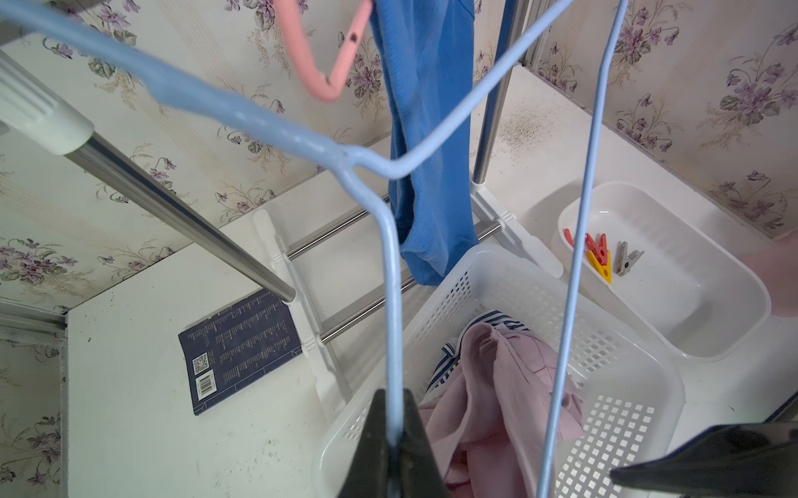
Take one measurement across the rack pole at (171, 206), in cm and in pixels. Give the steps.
Actual span ≈ 28.2 cm
Opposite edges: (82, 145), (294, 290)
Span in pixels = √((294 − 82)² + (290 − 145)²) = 257 px
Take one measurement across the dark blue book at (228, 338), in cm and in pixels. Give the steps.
Actual span ≈ 13.3 cm
Opposite edges: (214, 314), (253, 381)
Span in pixels = √((253 − 214)² + (381 − 314)²) = 78 px
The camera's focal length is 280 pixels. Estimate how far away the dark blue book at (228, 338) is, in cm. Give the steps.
Distance from the camera = focal length × actual span / span in pixels = 280 × 13.3 / 78 = 47.7 cm
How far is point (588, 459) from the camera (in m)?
0.32
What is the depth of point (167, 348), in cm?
48.6
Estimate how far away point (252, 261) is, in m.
0.33
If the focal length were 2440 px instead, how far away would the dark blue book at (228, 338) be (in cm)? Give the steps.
Distance from the camera = focal length × actual span / span in pixels = 2440 × 13.3 / 78 = 416.1 cm
